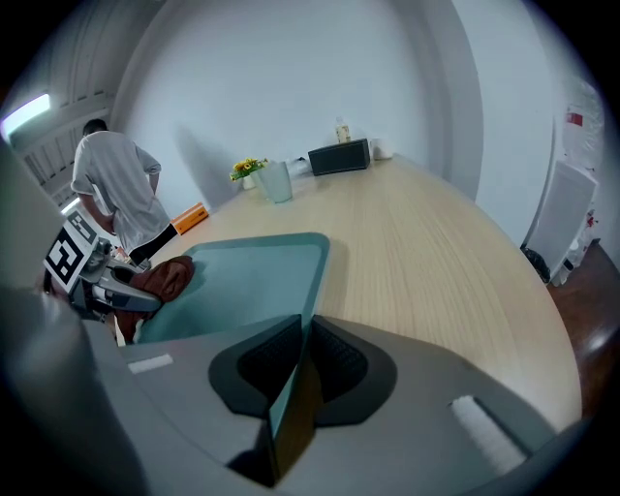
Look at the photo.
Camera distance of the spot at pixel (390, 241)? (in cm) Answer in JSON.
Answer: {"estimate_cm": 15.6}
Where along the depth axis is the spot at pixel (247, 153), counting from the camera? (in cm) Answer in JSON.
Answer: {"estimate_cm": 82.4}
Check whether the spot at pixel (384, 340) lies at a greater depth than the spot at pixel (260, 301). Answer in JSON.
Answer: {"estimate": false}
